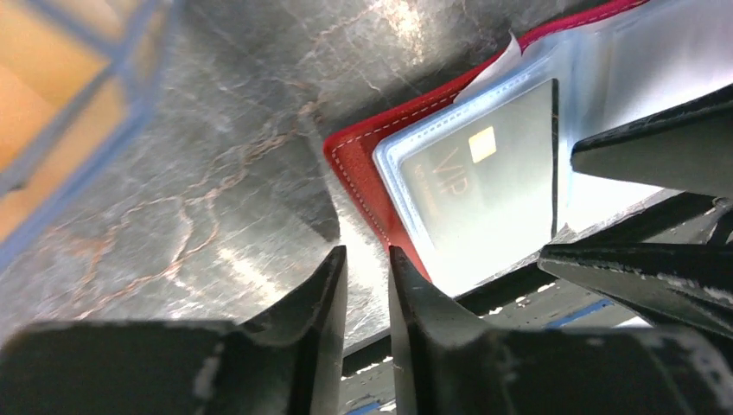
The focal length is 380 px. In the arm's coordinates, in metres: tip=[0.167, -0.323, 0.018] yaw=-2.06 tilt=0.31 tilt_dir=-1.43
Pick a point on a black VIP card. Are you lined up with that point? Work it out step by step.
Black VIP card: at (481, 176)
Where the gripper would land: (362, 239)
Offset right in the picture ≈ 0.043 m
Offset up in the picture ≈ 0.031 m
Picture right, in the arm's axes = (cos(yaw), sin(yaw)) = (cos(-2.06), sin(-2.06)) = (-0.470, -0.883)
Picture up, in the arm's axes = (-sin(yaw), cos(yaw)) = (0.883, -0.470)
Move = offset right * picture right + offset up * picture up = 0.043 * (-0.470, -0.883) + 0.031 * (0.883, -0.470) = (0.007, -0.053) m
Target = tip + move = (0.167, -0.323) + (0.007, -0.053) = (0.174, -0.376) m
Length of the move = sqrt(0.007^2 + (-0.053)^2) = 0.053 m
Lined up (within 0.02 m)? 0.053 >= 0.02, so no
